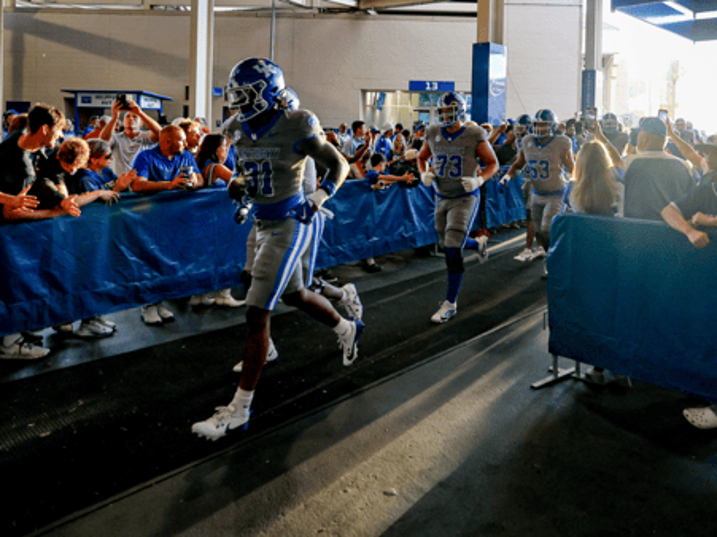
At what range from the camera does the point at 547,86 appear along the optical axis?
2506cm

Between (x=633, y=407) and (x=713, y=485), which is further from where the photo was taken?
(x=633, y=407)

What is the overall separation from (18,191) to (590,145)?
4.53 metres

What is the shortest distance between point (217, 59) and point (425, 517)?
2591 centimetres

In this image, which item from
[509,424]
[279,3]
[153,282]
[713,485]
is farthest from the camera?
[279,3]

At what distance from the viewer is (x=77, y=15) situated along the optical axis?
2524cm

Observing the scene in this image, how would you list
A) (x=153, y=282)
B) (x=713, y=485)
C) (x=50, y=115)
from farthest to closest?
(x=153, y=282)
(x=50, y=115)
(x=713, y=485)

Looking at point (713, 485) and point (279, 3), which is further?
point (279, 3)

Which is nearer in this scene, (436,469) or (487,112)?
(436,469)

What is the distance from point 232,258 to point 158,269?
0.98 meters

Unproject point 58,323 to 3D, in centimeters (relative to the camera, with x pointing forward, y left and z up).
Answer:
(506, 256, -47)

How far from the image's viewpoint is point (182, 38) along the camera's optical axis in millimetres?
25381

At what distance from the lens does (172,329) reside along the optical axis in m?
5.92

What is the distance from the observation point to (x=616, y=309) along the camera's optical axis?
4.05 meters

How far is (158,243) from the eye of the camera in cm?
592

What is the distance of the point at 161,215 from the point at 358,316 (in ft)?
7.62

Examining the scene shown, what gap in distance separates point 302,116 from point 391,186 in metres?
5.34

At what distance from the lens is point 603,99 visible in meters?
36.2

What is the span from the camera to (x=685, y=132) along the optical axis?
1118 cm

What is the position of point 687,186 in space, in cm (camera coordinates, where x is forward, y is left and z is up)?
(435, -242, 60)

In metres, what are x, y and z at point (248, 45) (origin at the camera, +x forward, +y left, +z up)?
(25.60, 4.72, 9.62)

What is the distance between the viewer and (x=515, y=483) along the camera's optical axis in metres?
3.11

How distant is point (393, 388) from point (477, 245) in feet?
10.8
